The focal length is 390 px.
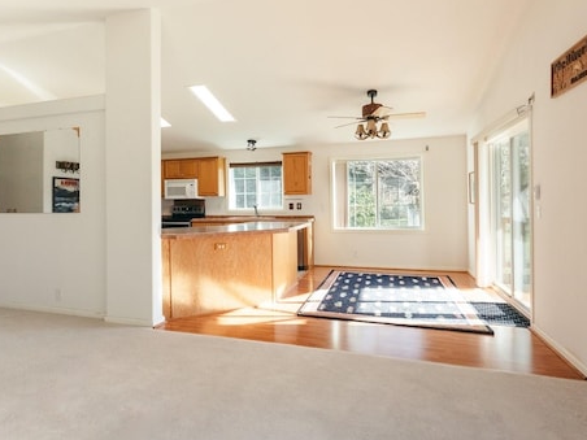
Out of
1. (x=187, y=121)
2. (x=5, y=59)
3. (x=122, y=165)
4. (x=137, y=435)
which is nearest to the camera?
(x=137, y=435)

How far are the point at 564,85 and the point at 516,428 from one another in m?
2.28

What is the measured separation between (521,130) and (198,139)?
490cm

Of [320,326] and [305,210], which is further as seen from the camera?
[305,210]

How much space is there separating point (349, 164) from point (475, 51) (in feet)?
10.6

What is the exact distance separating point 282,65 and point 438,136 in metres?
3.54

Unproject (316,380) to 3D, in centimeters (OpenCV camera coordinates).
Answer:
(13, 100, 249)

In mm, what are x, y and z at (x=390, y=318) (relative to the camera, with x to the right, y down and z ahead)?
(926, 956, 3968)

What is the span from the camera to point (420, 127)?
6.40 meters

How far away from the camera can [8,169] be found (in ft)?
12.9

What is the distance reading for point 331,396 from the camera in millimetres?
2295

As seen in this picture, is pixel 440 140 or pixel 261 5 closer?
pixel 261 5

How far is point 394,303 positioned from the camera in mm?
4616

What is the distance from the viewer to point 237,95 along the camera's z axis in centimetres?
521

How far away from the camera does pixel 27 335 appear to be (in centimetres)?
310

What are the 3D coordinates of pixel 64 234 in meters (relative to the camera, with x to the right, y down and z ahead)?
(-2.32, 0.15, 3.71)

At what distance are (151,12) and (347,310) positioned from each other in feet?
11.5

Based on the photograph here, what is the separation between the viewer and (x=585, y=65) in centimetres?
260

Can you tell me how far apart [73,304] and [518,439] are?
12.1 ft

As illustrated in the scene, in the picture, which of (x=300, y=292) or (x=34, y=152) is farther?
(x=300, y=292)

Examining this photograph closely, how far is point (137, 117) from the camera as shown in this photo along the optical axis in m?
3.37

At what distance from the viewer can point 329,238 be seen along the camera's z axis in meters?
7.33

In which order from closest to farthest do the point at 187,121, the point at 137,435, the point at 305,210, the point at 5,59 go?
1. the point at 137,435
2. the point at 5,59
3. the point at 187,121
4. the point at 305,210
